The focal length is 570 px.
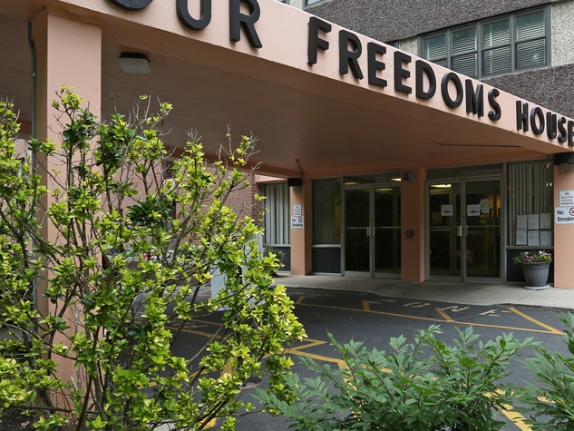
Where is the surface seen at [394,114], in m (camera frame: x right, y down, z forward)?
(1.66, -1.55, 8.64)

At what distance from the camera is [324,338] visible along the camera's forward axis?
27.7 feet

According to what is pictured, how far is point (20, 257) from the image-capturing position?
3222mm

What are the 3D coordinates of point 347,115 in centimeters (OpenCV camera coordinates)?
(98, -160, 907)

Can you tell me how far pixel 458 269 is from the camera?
1433cm

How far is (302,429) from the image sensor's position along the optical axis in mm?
2581

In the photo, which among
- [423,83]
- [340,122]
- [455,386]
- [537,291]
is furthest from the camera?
[537,291]

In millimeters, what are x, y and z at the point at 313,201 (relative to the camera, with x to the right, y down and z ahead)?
(859, -440, 18158)

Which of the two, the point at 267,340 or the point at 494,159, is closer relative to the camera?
the point at 267,340

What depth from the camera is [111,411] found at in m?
2.95

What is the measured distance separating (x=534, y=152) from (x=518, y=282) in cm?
309

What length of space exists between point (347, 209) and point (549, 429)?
15.0m

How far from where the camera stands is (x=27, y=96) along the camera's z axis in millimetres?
8717

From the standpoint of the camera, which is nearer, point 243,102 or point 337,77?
point 337,77

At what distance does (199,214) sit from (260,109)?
5774mm

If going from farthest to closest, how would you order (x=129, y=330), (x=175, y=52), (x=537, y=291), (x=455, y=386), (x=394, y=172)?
1. (x=394, y=172)
2. (x=537, y=291)
3. (x=175, y=52)
4. (x=129, y=330)
5. (x=455, y=386)

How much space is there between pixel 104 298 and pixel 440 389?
154cm

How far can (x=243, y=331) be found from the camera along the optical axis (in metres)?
3.07

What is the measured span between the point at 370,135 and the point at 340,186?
6421 millimetres

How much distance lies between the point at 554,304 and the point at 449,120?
4.32m

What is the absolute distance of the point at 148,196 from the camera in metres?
2.98

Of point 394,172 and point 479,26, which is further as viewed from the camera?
point 394,172

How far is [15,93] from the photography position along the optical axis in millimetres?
8275
